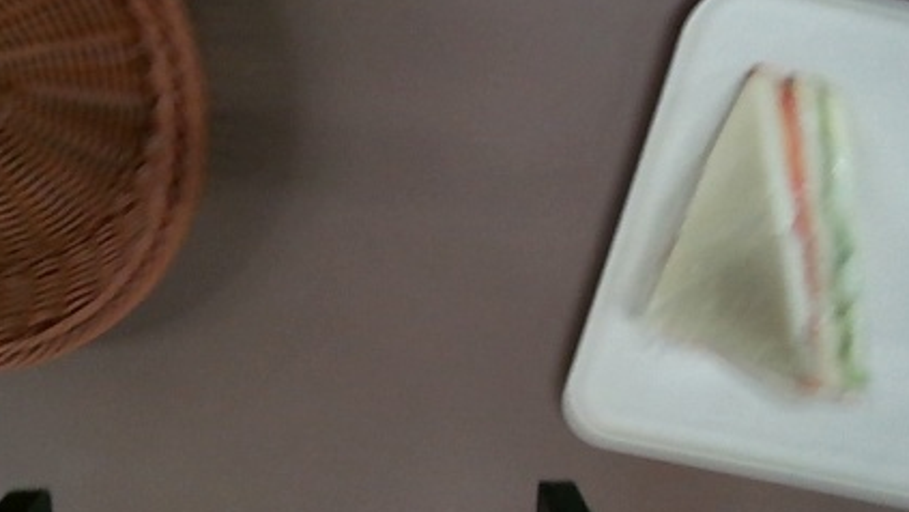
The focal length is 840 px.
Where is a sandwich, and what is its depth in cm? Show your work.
Pixel: (772, 235)
Edge pixels: (744, 373), (844, 126)
Apparent span = √((844 − 744)² + (373 − 126)²) = 266 px
True span ≈ 14.3 cm
Depth = focal length × true span ÷ apparent span = 840 × 14.3 ÷ 266 = 45.2 cm
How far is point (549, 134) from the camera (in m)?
0.421
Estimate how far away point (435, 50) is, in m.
0.408
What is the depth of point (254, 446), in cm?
50.0
